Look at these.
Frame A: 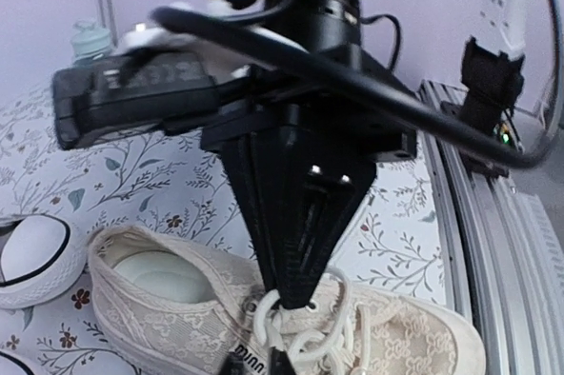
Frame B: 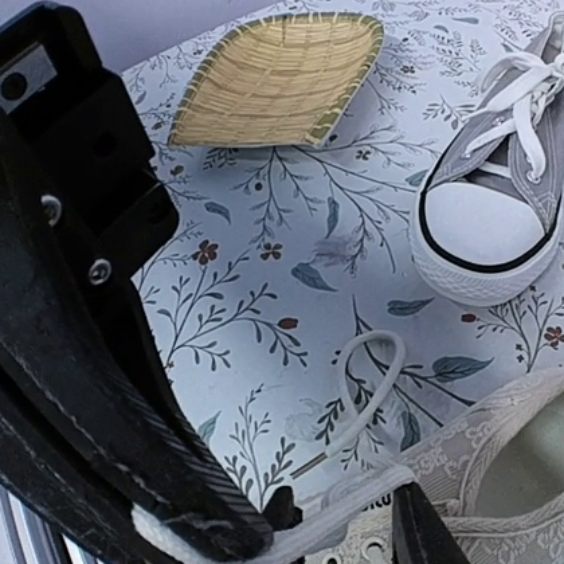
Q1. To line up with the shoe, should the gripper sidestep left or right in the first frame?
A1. Right

